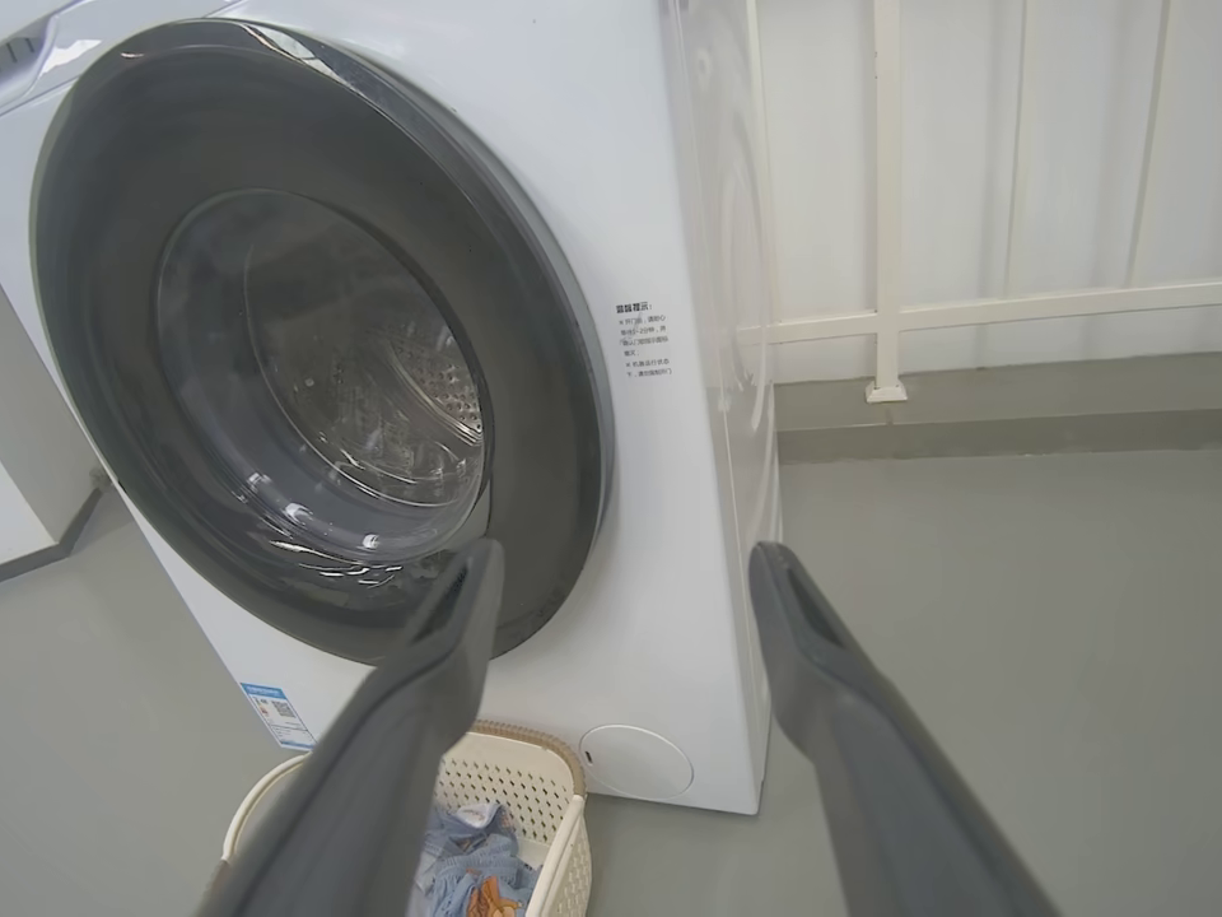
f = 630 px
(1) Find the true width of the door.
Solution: 45.1 cm
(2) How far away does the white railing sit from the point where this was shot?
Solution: 108.8 cm
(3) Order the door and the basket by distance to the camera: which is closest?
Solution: the door
